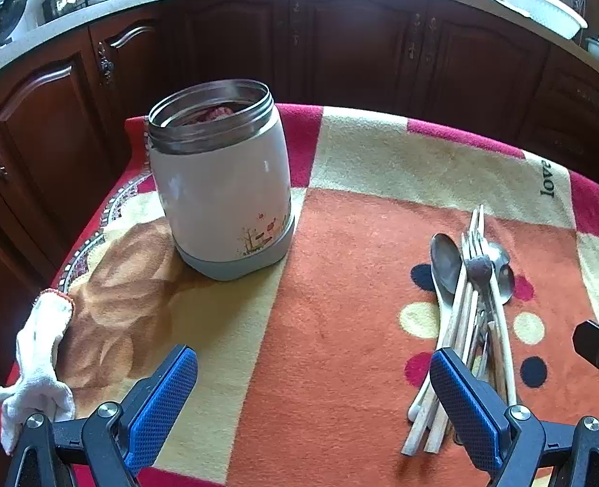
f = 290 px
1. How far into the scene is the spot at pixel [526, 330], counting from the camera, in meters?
about 0.191 meters
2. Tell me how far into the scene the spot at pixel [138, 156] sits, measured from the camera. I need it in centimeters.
about 36.4 centimeters
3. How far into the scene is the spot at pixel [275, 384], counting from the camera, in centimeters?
about 17.6 centimeters
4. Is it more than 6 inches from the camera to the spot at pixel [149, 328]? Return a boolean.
true
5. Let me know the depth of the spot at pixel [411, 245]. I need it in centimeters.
about 25.2 centimeters
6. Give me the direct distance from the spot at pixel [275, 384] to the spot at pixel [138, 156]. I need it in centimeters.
about 36.0 centimeters
